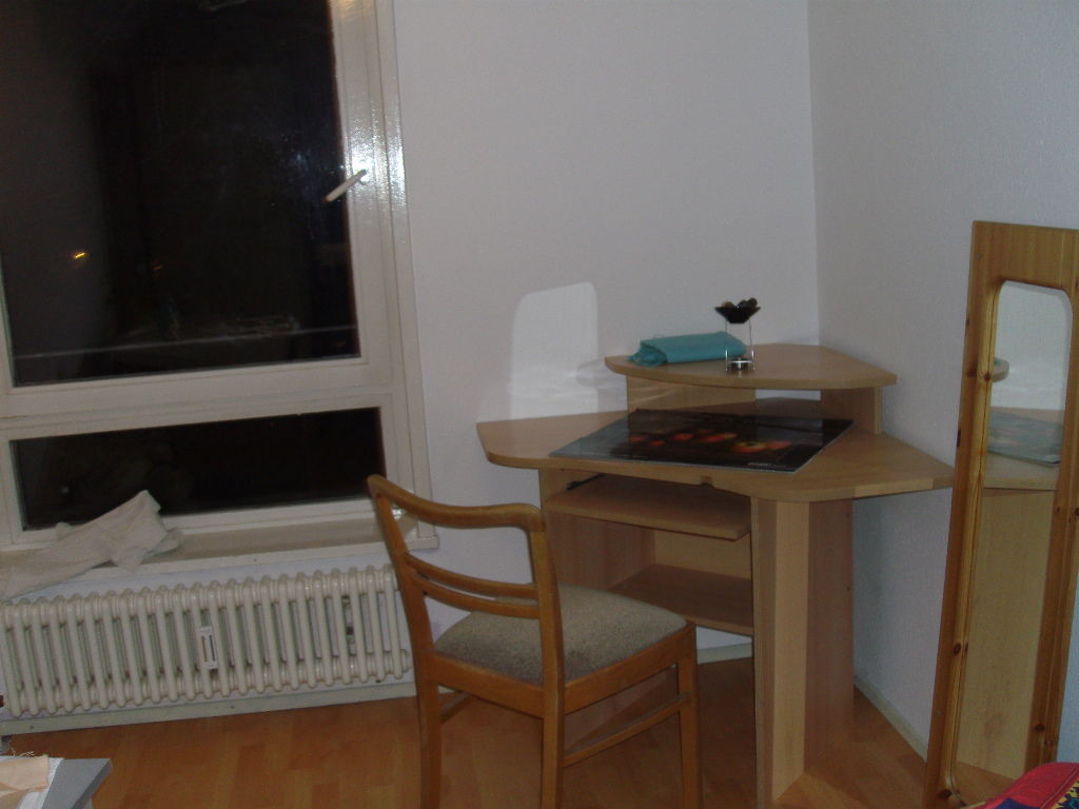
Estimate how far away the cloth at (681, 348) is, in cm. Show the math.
Opposite edges: (631, 356), (746, 345)
Real size: about 29.9 cm
Apparent size = sqrt((746 - 631)^2 + (356 - 345)^2) = 116 px
Focal length: about 1150 px
Depth = focal length * real size / apparent size = 1150 * 29.9 / 116 = 296.4 cm
